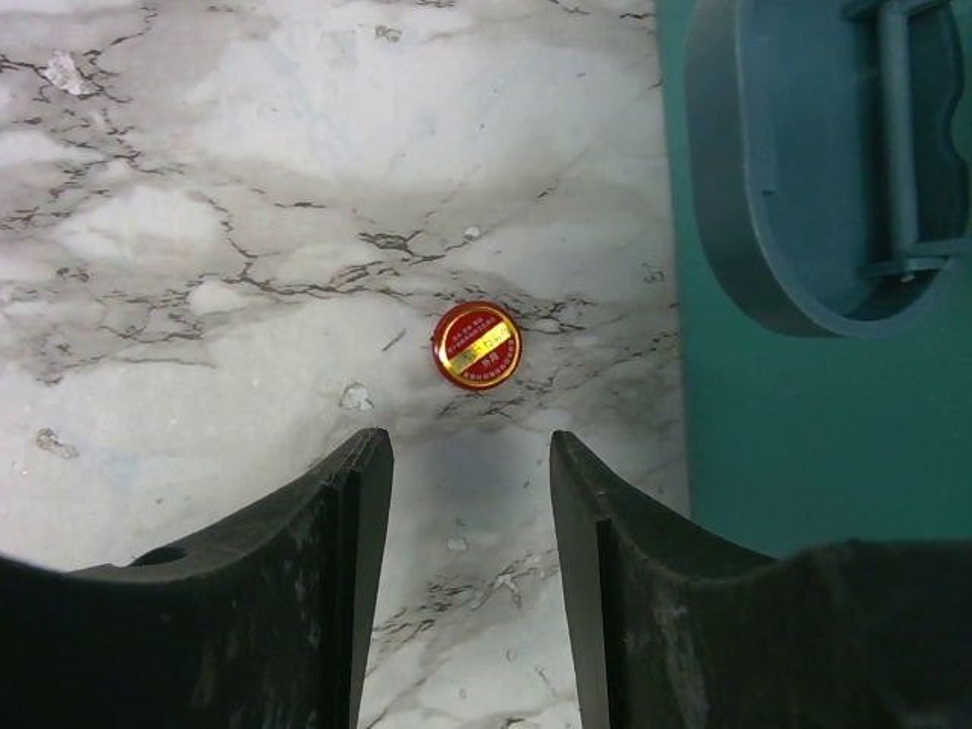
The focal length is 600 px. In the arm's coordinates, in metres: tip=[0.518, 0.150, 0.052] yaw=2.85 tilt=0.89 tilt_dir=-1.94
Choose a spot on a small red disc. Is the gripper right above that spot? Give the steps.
Small red disc: at (477, 342)
Going straight down, the gripper lands at: (462, 435)
Offset right in the picture: about 0.005 m
Offset up in the picture: about 0.028 m
Picture right, in the arm's axes = (cos(yaw), sin(yaw)) = (cos(2.85), sin(2.85)) = (-0.958, 0.287)
Picture up, in the arm's axes = (-sin(yaw), cos(yaw)) = (-0.287, -0.958)
Move = offset right * picture right + offset up * picture up = 0.005 * (-0.958, 0.287) + 0.028 * (-0.287, -0.958) = (-0.013, -0.025) m
Goal = tip + move = (0.518, 0.150) + (-0.013, -0.025) = (0.505, 0.125) m
Distance to move = sqrt((-0.013)^2 + (-0.025)^2) = 0.028 m
Lined up (within 0.02 m)? 0.028 >= 0.02, so no
